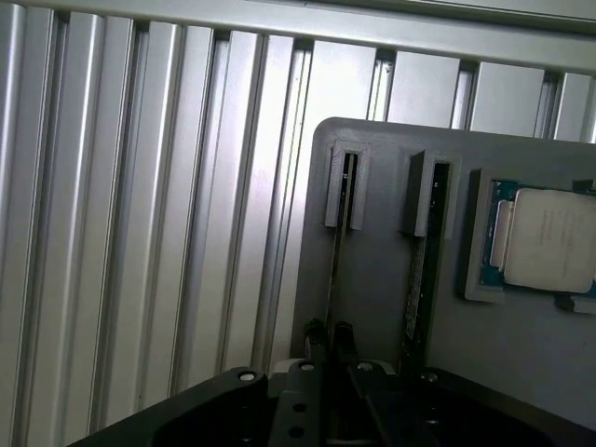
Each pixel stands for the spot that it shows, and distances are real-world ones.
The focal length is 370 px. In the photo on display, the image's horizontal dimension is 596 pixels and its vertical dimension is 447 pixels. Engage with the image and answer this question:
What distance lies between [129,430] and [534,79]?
0.207m

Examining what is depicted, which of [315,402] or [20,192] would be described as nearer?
[315,402]

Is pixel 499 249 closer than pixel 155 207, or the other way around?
pixel 499 249

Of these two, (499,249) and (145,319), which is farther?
(145,319)

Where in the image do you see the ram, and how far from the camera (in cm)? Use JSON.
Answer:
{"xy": [332, 270], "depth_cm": 16.8}

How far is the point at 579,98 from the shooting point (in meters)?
0.171

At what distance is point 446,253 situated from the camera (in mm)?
166

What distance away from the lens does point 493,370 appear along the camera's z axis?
0.169 meters

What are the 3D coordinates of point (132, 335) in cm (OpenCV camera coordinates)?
(-8.2, 5.4, 18.2)

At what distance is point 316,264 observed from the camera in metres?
0.171

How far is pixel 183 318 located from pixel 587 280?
18.3 centimetres

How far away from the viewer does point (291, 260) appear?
0.584ft

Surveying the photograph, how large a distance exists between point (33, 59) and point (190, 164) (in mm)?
94

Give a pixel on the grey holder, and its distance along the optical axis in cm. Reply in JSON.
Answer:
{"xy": [391, 148], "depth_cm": 16.7}

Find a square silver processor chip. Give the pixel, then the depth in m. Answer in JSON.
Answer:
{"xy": [550, 240], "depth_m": 0.152}

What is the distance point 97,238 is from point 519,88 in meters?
0.217

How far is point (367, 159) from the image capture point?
0.145 meters

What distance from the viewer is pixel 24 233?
0.183 metres

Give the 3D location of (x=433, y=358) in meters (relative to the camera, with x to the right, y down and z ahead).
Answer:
(0.063, 0.061, 0.169)

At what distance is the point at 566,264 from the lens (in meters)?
0.153
